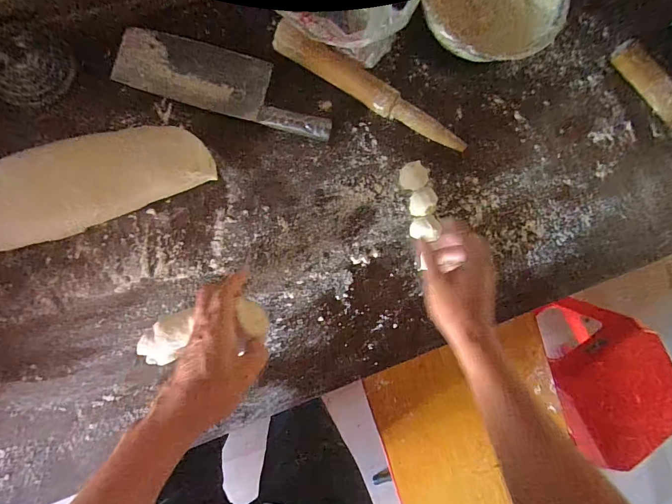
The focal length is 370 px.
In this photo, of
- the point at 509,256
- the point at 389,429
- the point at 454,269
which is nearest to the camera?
the point at 454,269

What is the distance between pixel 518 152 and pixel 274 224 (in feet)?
1.323

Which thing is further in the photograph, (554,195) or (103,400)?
(554,195)

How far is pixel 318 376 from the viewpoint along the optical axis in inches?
21.11

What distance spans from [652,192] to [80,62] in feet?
2.946

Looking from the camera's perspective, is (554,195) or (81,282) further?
(554,195)

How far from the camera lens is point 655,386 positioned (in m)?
0.889

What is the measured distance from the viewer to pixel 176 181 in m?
0.455

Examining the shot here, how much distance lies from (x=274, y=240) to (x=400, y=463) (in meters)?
0.561

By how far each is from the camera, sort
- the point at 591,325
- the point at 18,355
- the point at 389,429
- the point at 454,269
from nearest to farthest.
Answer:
the point at 454,269 → the point at 18,355 → the point at 389,429 → the point at 591,325

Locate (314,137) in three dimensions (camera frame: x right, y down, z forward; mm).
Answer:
(-30, -160, 512)

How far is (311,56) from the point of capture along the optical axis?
19.96 inches

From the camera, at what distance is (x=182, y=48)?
19.52 inches

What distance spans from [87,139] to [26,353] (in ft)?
0.939

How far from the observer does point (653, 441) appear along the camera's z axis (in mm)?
887

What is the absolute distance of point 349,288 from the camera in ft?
1.783

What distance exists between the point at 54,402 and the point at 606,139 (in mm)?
918

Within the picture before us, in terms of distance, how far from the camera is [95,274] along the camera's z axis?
0.479 metres

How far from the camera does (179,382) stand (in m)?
0.307

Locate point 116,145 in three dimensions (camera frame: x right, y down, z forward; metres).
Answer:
(-0.249, -0.121, 0.414)

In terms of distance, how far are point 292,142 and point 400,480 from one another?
70.4 centimetres

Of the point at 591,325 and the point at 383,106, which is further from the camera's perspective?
the point at 591,325

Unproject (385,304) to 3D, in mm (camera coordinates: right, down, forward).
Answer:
(73, 78, 554)
